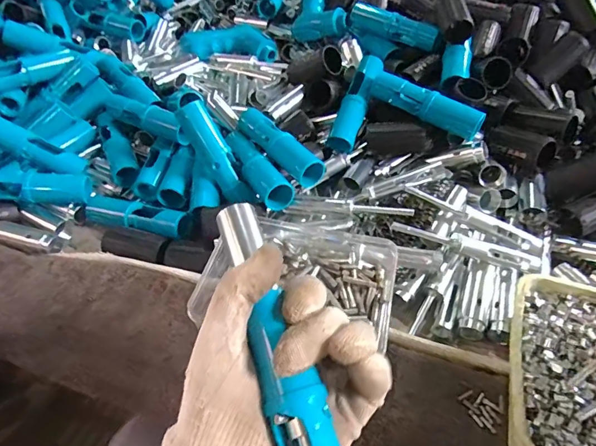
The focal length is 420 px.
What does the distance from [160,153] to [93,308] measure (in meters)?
0.186

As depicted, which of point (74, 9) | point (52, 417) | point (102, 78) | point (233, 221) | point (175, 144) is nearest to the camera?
point (233, 221)

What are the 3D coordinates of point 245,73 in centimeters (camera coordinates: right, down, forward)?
(-7.1, -20.1, 56.3)

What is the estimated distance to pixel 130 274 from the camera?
0.383 meters

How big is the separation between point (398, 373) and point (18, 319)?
32.7 cm

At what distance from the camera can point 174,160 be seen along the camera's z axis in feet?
1.508

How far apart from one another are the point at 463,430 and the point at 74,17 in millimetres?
732

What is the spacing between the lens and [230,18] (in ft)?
2.285

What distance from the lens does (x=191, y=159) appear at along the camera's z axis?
0.453 m

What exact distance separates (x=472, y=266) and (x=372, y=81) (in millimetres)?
224

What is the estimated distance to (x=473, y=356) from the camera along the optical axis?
1.084ft

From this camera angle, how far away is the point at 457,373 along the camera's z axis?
1.032 feet

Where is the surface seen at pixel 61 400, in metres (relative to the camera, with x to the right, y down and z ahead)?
(-0.483, 0.363, 0.858)

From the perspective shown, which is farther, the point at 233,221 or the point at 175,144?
the point at 175,144

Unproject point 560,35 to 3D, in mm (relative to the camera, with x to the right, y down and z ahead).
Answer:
(310, -221, 496)

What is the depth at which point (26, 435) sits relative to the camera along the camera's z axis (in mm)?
843

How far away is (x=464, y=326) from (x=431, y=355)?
4.4cm

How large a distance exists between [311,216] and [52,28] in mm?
478

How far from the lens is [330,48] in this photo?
0.468m

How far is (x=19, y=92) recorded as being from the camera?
0.504 m

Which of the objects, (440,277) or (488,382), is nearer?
(488,382)

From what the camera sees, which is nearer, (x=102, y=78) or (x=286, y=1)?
(x=102, y=78)

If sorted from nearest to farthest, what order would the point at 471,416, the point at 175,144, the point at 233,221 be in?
the point at 233,221 → the point at 471,416 → the point at 175,144
